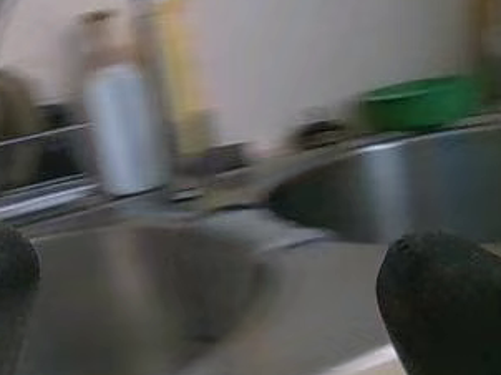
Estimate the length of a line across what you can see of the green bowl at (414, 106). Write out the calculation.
Physical size ≈ 13.4 cm
Endpoints: (360, 115), (479, 97)
Apparent size = √((479 − 360)² + (115 − 97)²) = 120 px
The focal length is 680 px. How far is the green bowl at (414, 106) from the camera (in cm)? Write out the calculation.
Distance = focal length × physical size ÷ apparent size = 680 × 13.4 ÷ 120 = 75.9 cm
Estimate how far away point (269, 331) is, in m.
0.327
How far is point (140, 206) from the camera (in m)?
0.659
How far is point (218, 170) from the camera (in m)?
0.739
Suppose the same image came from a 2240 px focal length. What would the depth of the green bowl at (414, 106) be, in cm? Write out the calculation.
Distance = focal length × physical size ÷ apparent size = 2240 × 13.4 ÷ 120 = 250.1 cm
